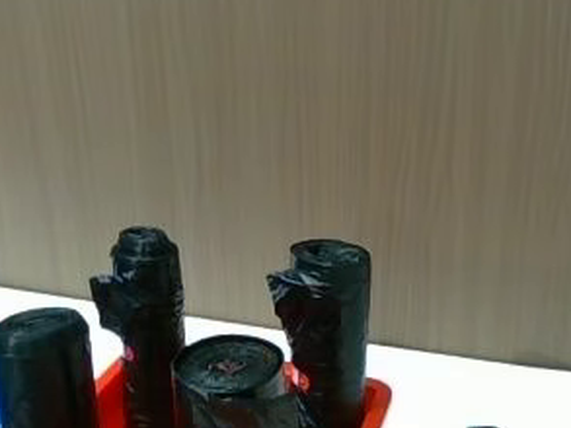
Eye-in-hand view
Which sits in front relative to the camera, the surface at (16, 296) or the surface at (127, 63)? surface at (127, 63)
I want to know how far the surface at (67, 242) is from the camera. Measure in inches. No need to be exact. 28
What depth would a depth sensor at the camera report for the surface at (123, 370)? Measure in inches. No need to be exact. 19
Now determine: the surface at (125, 246) or the surface at (100, 253), which is farther from the camera? surface at (100, 253)
How far is the surface at (119, 6) from me, looking through this camera? Measure in inches. No need to be exact. 24
how far between the surface at (127, 63) and the surface at (123, 370)
Measure in inches. No need to be exact. 11
